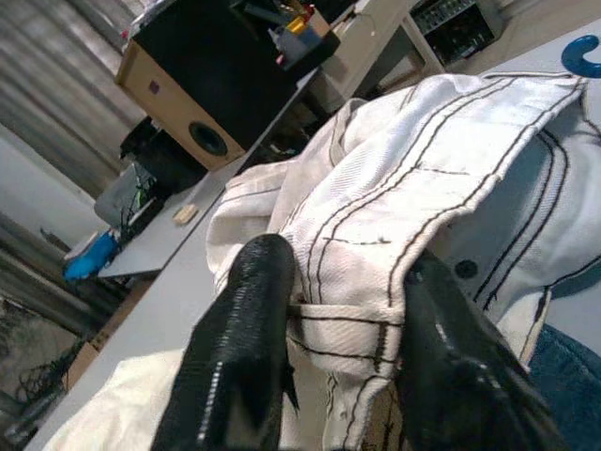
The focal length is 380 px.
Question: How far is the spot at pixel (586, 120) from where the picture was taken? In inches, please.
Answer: around 6.0 inches

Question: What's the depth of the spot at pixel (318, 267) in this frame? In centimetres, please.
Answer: around 8.9 centimetres

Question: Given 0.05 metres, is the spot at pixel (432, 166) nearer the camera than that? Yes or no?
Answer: no

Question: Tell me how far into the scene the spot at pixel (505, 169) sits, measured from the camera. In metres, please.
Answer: around 0.107 metres

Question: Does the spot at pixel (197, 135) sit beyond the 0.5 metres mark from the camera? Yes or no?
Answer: yes

